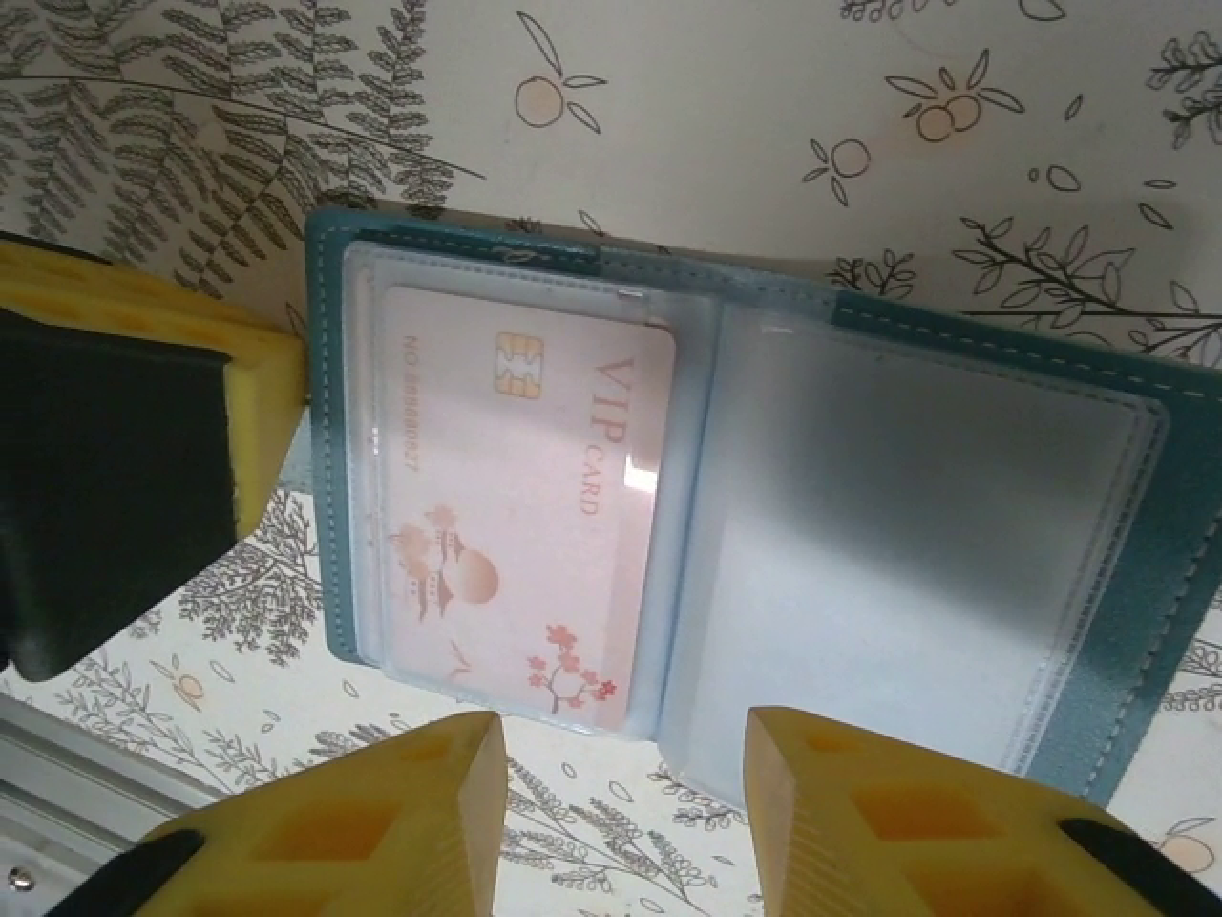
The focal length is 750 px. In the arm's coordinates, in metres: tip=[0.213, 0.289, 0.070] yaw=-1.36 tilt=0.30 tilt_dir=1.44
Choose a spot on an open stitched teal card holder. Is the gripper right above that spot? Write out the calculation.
Open stitched teal card holder: at (917, 516)
Spot straight below the gripper: (697, 565)
Offset right in the picture: about 0.037 m
Offset up in the picture: about 0.014 m
Picture right, in the arm's axes = (cos(yaw), sin(yaw)) = (cos(-1.36), sin(-1.36)) = (0.209, -0.978)
Picture up, in the arm's axes = (-sin(yaw), cos(yaw)) = (0.978, 0.209)
Move = offset right * picture right + offset up * picture up = 0.037 * (0.209, -0.978) + 0.014 * (0.978, 0.209) = (0.021, -0.033) m
Target = tip + move = (0.213, 0.289) + (0.021, -0.033) = (0.234, 0.256) m
Distance to move = sqrt(0.021^2 + (-0.033)^2) = 0.039 m
Lined up (within 0.02 m)? 0.039 >= 0.02, so no
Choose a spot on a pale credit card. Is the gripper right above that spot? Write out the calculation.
Pale credit card: at (527, 497)
Spot straight below the gripper: (697, 565)
Offset right in the picture: about -0.031 m
Offset up in the picture: about 0.011 m
Picture right, in the arm's axes = (cos(yaw), sin(yaw)) = (cos(-1.36), sin(-1.36)) = (0.209, -0.978)
Picture up, in the arm's axes = (-sin(yaw), cos(yaw)) = (0.978, 0.209)
Move = offset right * picture right + offset up * picture up = -0.031 * (0.209, -0.978) + 0.011 * (0.978, 0.209) = (0.004, 0.033) m
Target = tip + move = (0.213, 0.289) + (0.004, 0.033) = (0.217, 0.322) m
Distance to move = sqrt(0.004^2 + 0.033^2) = 0.033 m
Lined up (within 0.02 m)? 0.033 >= 0.02, so no
